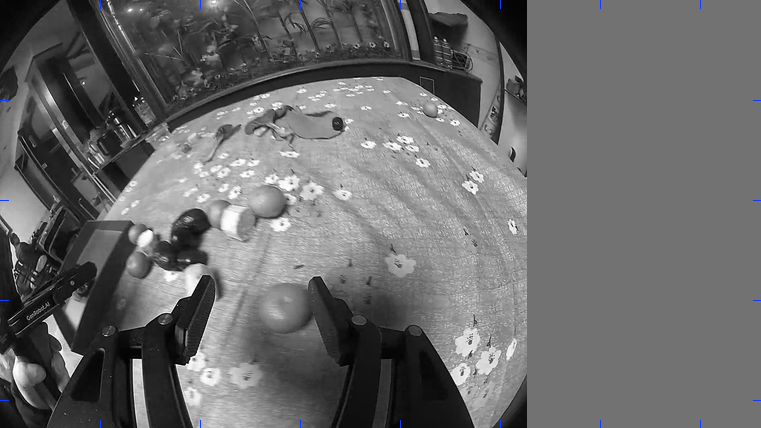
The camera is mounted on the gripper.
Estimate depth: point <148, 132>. 1281 mm.
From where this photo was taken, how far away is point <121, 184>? 1847 mm.
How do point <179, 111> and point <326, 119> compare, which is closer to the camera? Point <326, 119>.
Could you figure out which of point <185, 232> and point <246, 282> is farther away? Point <185, 232>.
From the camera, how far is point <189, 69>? 1004 mm.
